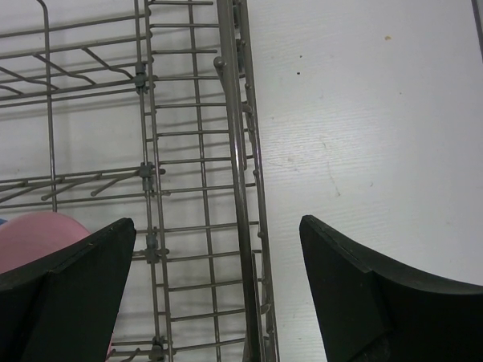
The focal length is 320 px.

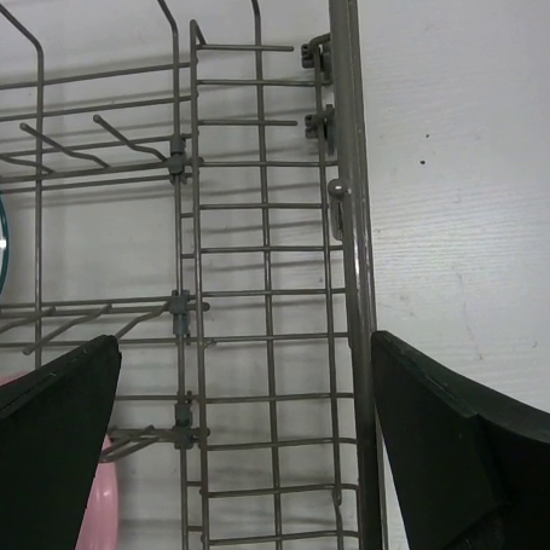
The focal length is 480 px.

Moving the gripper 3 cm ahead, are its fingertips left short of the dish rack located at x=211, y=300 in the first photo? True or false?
true
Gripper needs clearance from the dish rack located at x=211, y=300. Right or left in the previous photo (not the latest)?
right
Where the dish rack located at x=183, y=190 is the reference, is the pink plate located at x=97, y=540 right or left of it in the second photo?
left
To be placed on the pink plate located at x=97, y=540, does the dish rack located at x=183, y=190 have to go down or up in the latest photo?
down
